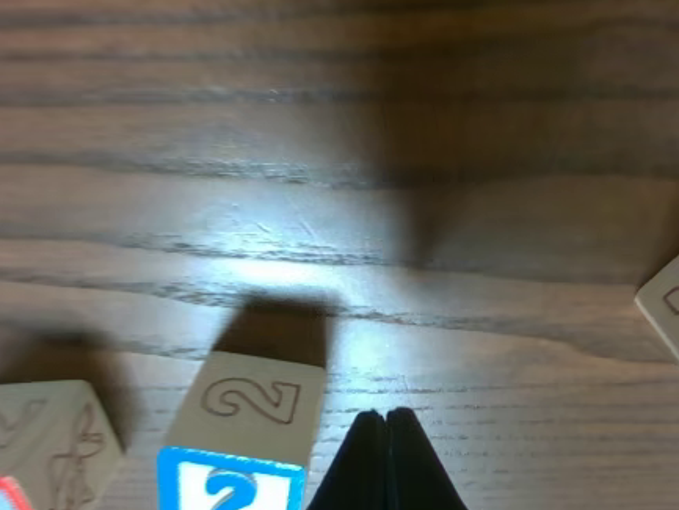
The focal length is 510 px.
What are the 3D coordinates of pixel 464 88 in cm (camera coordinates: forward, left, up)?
(9.3, -2.3, 3.1)

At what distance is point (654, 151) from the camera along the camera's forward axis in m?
0.093

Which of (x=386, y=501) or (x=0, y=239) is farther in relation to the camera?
(x=0, y=239)

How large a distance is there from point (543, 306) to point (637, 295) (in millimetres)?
20

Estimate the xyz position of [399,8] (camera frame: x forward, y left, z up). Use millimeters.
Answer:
(89, -11, 43)

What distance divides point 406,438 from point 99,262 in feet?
0.266

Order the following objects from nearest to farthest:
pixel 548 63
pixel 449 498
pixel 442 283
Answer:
pixel 449 498, pixel 548 63, pixel 442 283

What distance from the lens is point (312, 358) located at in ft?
0.410

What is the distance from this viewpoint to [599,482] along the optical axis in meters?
0.133

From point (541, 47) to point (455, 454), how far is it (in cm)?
10.2

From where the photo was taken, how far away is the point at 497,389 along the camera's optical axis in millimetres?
123

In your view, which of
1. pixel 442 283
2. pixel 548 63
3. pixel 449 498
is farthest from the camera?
pixel 442 283

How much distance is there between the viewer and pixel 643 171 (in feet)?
0.313

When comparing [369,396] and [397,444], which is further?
[369,396]

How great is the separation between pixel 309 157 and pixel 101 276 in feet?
0.188

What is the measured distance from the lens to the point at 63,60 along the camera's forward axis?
0.100 meters

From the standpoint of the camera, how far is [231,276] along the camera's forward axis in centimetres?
11.7

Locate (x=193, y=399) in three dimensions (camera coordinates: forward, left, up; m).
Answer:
(0.115, 0.032, -0.032)

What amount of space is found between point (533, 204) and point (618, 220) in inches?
0.71

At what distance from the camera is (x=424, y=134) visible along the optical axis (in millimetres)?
98

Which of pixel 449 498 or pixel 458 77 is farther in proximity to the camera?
pixel 458 77

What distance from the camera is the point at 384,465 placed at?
71 mm
